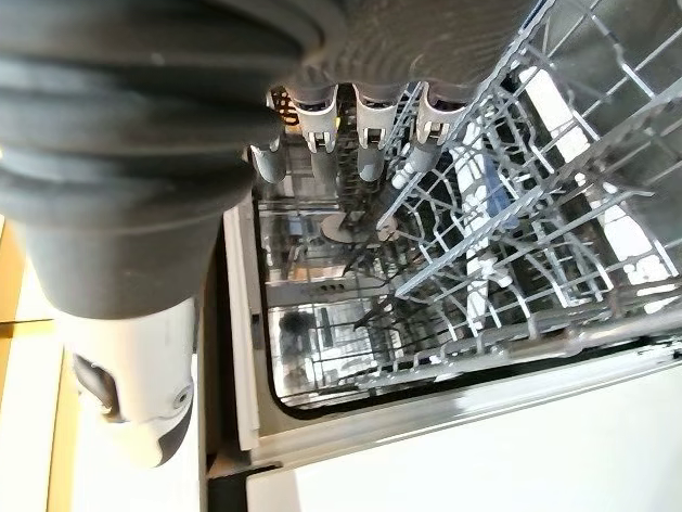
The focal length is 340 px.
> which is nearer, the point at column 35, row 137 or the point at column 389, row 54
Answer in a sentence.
That would be the point at column 35, row 137.
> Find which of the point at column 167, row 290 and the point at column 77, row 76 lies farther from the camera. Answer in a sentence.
The point at column 167, row 290 lies farther out.
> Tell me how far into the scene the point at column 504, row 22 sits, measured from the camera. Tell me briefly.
Around 7.4cm.
